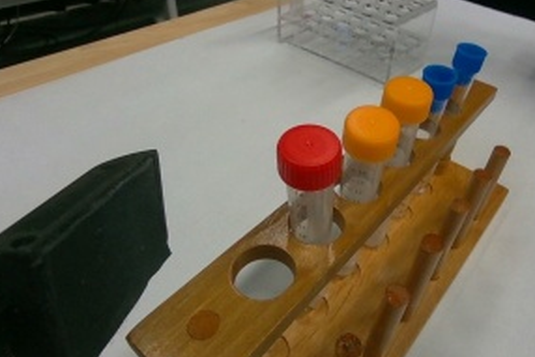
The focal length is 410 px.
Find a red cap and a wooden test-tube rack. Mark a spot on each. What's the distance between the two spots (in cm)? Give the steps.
Red cap: at (307, 144), depth ≈ 12.7 cm
Wooden test-tube rack: at (214, 333), depth ≈ 12.5 cm
Gap across the image ≈ 6.5 cm
Depth gap = 12.7 − 12.5 = 0.2 cm
Distance = √(gap across the image² + depth gap²) = √(6.5² + 0.2²) = 6.5 cm
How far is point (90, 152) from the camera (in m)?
0.31
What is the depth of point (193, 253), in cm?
24.9
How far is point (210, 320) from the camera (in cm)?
12.8
